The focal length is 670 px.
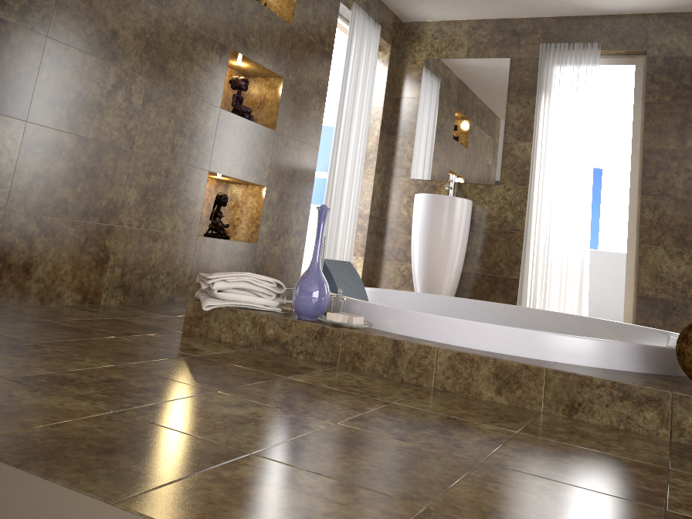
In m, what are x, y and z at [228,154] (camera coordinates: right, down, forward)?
(-0.67, -0.59, 3.81)

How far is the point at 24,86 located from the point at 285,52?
75.9 inches

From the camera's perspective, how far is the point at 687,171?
15.6 feet

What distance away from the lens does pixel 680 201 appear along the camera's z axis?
478 cm

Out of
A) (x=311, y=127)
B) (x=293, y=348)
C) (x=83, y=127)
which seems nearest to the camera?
(x=293, y=348)

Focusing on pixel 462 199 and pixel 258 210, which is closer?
pixel 258 210

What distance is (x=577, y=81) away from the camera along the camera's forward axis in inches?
201

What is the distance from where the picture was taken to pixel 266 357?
7.73 ft

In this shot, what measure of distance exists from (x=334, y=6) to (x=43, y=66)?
254 centimetres

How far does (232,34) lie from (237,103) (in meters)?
0.46

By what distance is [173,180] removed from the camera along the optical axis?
135 inches

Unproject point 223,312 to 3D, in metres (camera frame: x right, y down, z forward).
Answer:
(-0.45, 0.19, 2.57)

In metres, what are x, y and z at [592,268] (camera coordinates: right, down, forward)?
(2.71, 0.09, 7.47)

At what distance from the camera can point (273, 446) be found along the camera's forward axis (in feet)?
4.50

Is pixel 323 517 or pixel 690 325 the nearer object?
pixel 323 517

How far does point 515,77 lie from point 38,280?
156 inches

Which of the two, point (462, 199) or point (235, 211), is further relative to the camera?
point (462, 199)

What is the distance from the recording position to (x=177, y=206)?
3497 mm

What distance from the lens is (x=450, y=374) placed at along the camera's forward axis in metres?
2.18

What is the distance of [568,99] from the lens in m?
5.11

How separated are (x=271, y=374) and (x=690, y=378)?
122 centimetres

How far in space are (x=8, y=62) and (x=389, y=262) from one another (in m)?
3.74

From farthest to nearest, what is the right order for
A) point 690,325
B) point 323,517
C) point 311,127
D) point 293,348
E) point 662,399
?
1. point 311,127
2. point 293,348
3. point 690,325
4. point 662,399
5. point 323,517
